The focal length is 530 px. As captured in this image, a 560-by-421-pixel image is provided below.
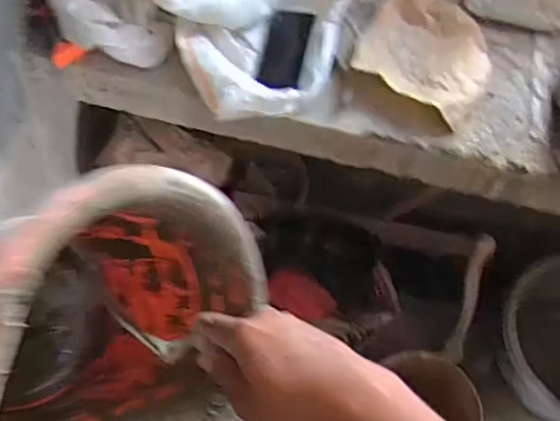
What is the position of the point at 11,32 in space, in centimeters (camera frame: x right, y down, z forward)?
(-42.3, -26.9, 86.1)

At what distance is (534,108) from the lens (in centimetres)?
92.0

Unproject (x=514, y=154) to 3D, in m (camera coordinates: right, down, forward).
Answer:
(0.346, -0.072, 0.872)

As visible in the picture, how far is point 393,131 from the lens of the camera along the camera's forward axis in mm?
888

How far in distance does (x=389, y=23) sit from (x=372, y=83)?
150 mm

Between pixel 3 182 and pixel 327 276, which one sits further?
pixel 327 276

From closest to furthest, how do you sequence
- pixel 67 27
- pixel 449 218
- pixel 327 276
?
1. pixel 67 27
2. pixel 449 218
3. pixel 327 276

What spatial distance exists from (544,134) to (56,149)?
0.851 metres

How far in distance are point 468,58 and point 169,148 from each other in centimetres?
53.2

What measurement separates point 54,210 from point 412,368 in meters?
1.226

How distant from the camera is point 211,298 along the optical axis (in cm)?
51.2

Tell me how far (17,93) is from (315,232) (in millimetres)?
827

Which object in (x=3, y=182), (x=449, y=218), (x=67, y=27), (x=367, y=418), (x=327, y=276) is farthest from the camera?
(x=327, y=276)

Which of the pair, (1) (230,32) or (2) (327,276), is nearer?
(1) (230,32)

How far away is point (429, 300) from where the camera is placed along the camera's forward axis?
1.377 meters

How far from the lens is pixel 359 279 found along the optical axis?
1.445 metres

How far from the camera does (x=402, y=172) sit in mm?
908

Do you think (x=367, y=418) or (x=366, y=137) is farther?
(x=366, y=137)

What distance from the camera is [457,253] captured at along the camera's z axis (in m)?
1.325

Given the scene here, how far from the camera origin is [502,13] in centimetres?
104.5

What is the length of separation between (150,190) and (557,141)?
0.726 metres

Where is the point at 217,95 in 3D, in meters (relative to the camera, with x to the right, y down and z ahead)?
(-0.097, -0.160, 0.831)

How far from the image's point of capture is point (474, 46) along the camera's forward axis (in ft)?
3.169
